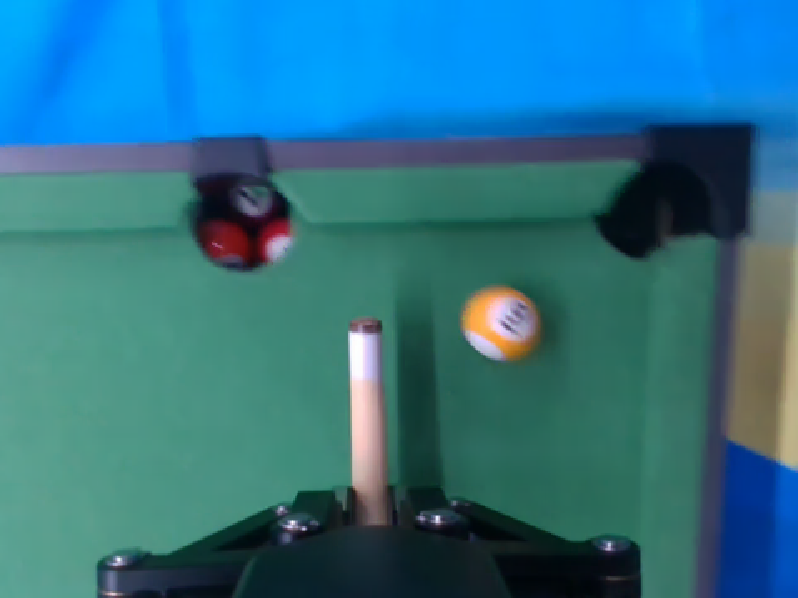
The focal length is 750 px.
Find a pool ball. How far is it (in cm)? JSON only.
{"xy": [502, 322], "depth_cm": 25.5}
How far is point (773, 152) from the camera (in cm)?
33.0
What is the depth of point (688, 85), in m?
0.323
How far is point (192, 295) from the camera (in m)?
0.275
